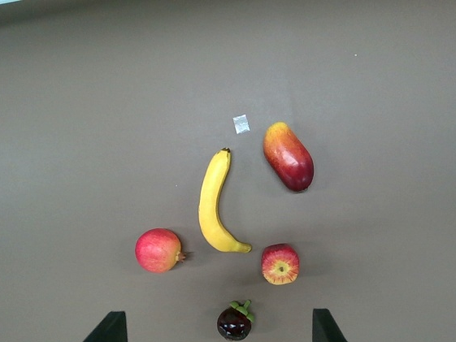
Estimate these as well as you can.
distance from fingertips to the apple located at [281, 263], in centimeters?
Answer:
around 36.8 cm
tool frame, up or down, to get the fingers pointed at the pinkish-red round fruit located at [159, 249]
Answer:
down
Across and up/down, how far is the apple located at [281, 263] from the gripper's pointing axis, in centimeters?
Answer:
7.6 cm right; 7.6 cm down
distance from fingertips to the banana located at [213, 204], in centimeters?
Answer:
around 38.9 cm
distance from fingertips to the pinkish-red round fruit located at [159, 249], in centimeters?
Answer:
around 38.7 cm
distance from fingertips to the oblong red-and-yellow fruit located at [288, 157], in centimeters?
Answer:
around 37.6 cm
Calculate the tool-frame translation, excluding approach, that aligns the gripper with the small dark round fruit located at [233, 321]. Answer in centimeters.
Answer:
0.4 cm left; 18.2 cm down
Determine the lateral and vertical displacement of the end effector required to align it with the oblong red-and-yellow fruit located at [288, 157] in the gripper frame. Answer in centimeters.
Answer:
8.5 cm right; 9.8 cm up
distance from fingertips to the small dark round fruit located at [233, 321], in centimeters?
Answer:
around 40.5 cm
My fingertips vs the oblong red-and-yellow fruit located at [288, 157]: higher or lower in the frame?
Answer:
lower
